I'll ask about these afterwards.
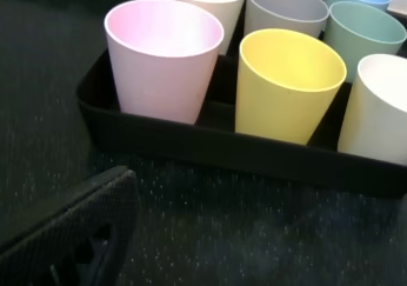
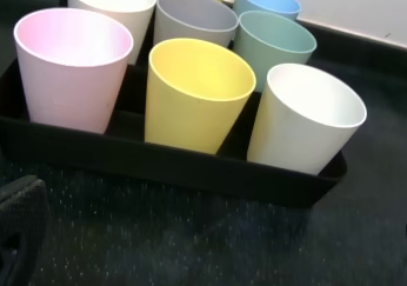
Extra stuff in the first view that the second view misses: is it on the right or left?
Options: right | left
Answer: left
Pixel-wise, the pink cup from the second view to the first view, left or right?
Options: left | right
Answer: right
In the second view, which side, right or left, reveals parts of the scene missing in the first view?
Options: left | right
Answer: right
